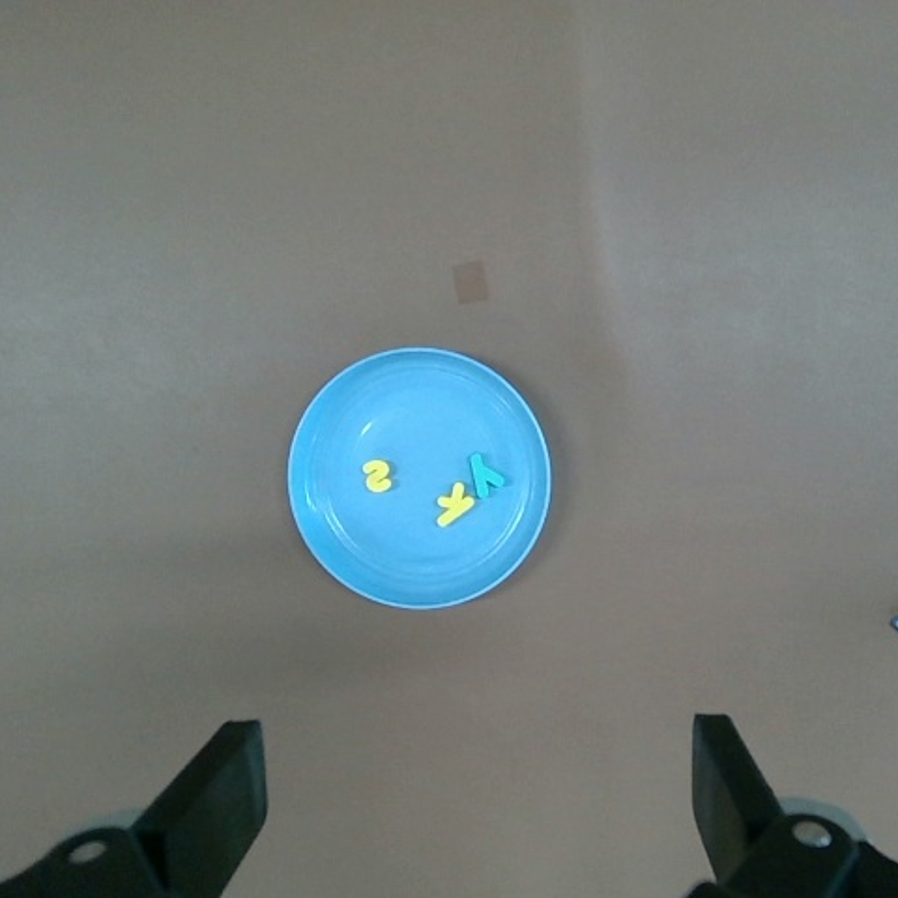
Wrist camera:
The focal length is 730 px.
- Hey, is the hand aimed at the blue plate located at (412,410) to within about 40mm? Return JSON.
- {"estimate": false}
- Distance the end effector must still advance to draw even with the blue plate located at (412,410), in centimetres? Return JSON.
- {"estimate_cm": 40.1}
